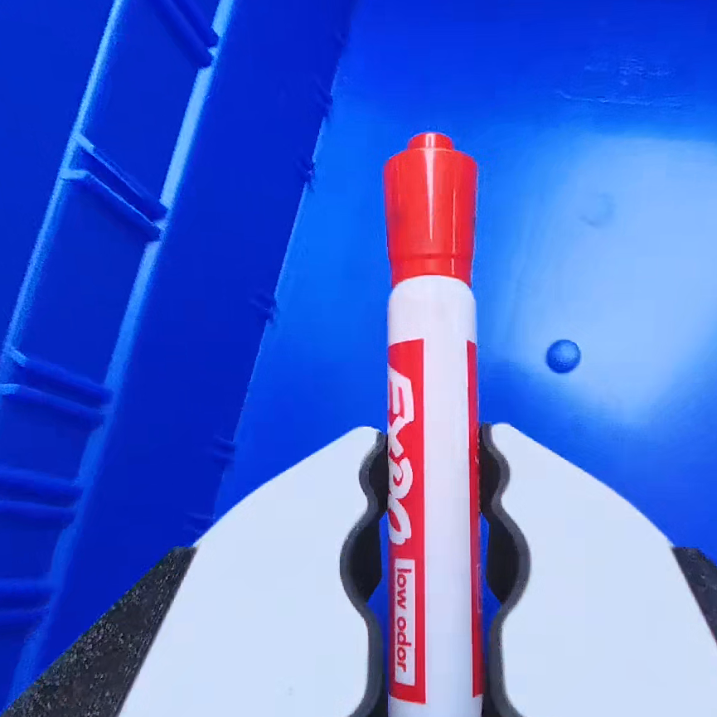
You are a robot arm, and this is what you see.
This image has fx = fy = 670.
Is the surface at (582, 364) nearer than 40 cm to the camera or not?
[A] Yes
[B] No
A
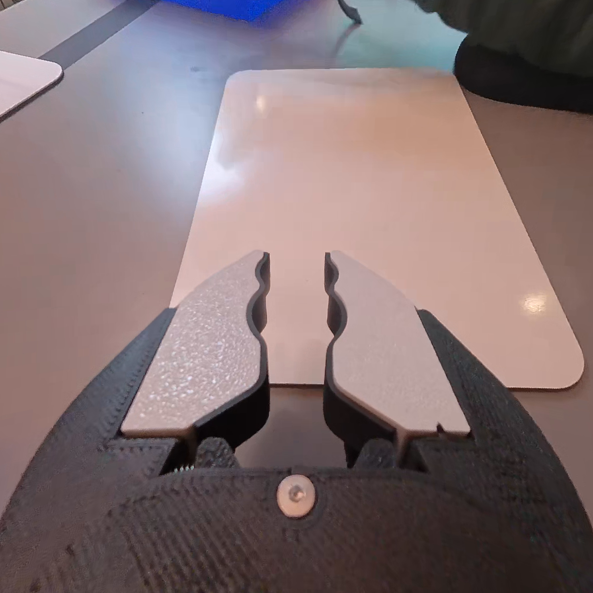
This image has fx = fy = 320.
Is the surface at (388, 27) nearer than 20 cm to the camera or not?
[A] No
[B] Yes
A
